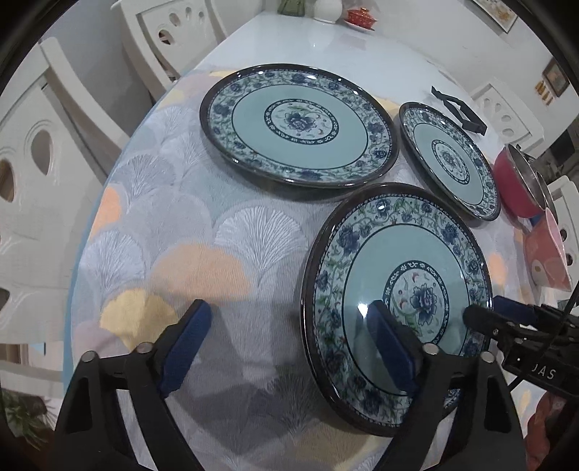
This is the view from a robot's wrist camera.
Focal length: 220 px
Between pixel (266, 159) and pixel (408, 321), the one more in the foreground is pixel (408, 321).
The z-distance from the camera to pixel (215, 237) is 12.7 cm.
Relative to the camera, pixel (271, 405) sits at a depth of 9.8 cm.
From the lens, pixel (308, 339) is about 9.9 cm away.
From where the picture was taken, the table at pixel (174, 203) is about 13.0 cm away.
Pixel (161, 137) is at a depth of 14.7 cm.
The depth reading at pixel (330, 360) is 10.2 cm.
